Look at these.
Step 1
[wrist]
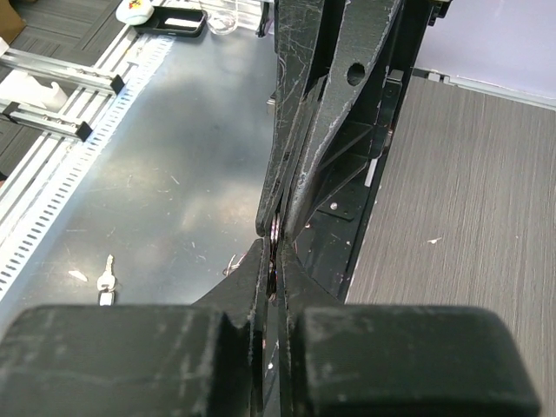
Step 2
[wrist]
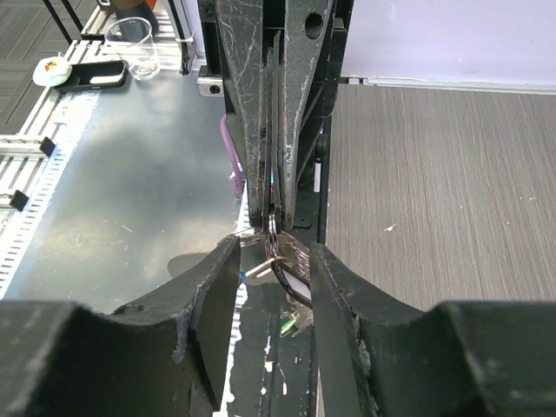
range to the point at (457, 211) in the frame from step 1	20.8 in
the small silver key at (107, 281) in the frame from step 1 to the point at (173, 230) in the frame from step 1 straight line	4.7 in
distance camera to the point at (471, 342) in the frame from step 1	1.3 in
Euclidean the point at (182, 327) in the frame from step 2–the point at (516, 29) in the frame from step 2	32.0 in
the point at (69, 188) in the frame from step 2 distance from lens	23.3 in
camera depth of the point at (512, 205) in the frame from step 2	21.4 in
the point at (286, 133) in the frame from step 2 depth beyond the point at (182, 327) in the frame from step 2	2.8 in
